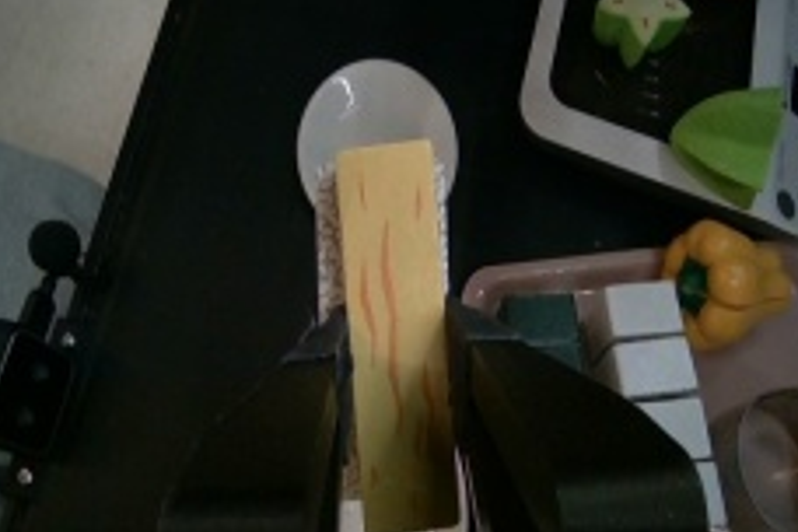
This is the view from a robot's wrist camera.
Query: pos of the yellow pepper relative to cam, x right, y down, z forward, in inches
Result: (6.8, 0.3, 10.6)
